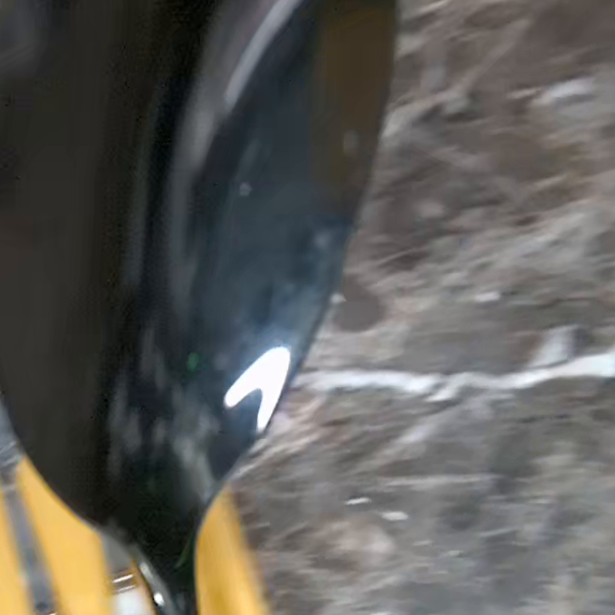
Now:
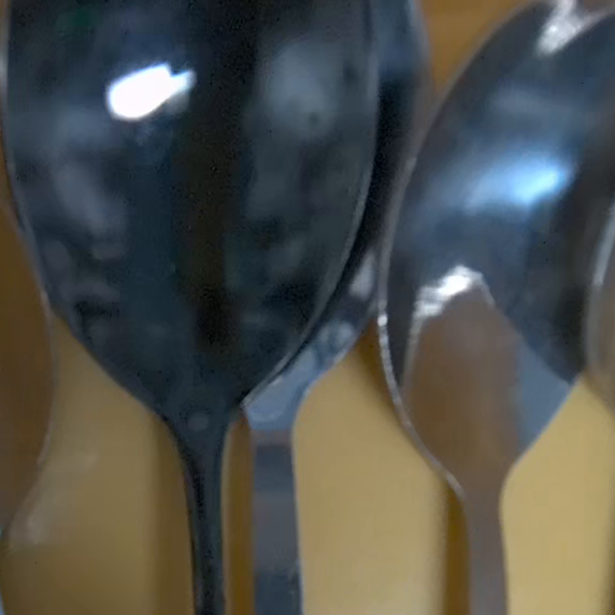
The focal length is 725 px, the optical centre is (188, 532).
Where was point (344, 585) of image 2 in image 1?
out of view
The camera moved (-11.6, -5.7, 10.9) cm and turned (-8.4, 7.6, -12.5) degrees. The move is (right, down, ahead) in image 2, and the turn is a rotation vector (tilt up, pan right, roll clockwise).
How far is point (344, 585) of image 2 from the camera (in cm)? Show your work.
Match in image 1: out of view, so can't triangulate
Estimated depth: about 10.3 cm
